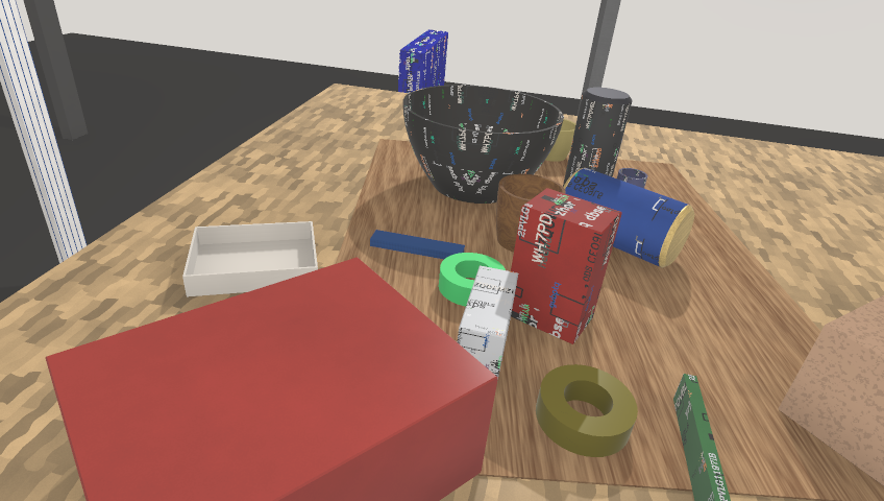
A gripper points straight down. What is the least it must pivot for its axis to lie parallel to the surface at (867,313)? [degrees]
90 degrees.

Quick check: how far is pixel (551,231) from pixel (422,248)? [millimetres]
159 millimeters.

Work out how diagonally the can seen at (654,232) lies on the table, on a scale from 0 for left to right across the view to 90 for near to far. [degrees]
42 degrees.

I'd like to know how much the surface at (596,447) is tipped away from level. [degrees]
90 degrees.

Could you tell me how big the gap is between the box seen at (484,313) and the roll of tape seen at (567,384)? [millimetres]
29 millimeters.

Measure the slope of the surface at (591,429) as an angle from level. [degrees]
1 degree.

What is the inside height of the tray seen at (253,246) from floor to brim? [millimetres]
18 millimeters.

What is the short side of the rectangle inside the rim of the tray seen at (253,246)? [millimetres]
79 millimeters.

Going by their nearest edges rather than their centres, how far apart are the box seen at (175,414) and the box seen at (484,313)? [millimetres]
33 millimeters.

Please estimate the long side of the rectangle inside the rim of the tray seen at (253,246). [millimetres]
102 millimeters.

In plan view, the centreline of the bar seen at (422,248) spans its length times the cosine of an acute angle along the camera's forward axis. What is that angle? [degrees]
81 degrees.

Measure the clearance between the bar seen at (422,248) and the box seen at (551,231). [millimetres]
71 millimeters.

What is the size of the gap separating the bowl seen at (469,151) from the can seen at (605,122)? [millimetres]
14 millimeters.

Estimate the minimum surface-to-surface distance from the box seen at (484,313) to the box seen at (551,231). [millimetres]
9 millimeters.

